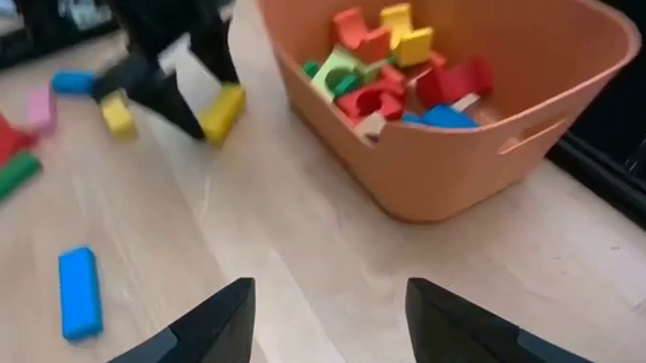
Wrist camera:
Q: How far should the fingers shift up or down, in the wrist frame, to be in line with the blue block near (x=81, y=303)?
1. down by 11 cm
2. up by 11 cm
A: 1.
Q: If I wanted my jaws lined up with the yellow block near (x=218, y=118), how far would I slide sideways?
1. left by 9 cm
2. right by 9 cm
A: 1.
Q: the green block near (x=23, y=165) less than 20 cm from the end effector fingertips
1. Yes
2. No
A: 2.
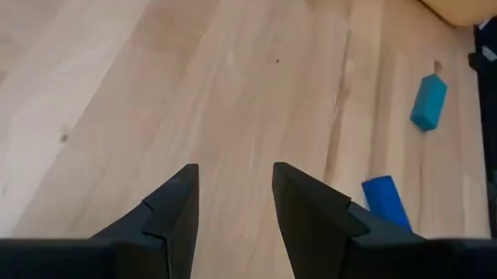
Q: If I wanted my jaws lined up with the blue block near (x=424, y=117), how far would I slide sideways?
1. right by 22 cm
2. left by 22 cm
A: 1.
